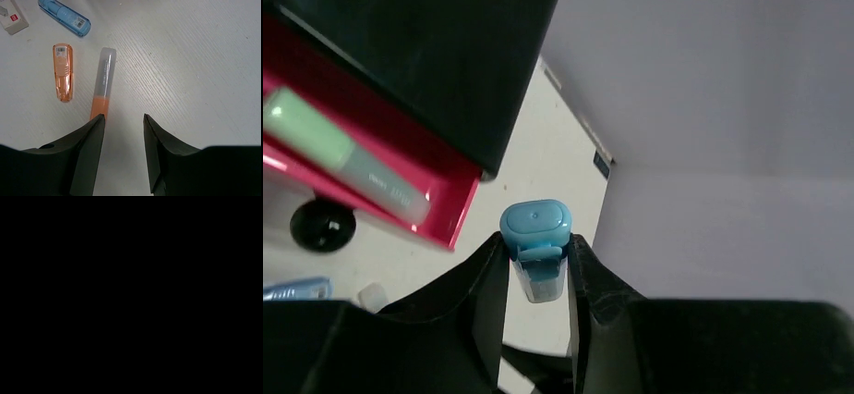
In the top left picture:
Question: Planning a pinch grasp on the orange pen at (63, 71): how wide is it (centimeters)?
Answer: It's about 2.5 centimetres across.

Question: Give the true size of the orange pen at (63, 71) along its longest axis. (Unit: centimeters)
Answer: Approximately 8.5 centimetres.

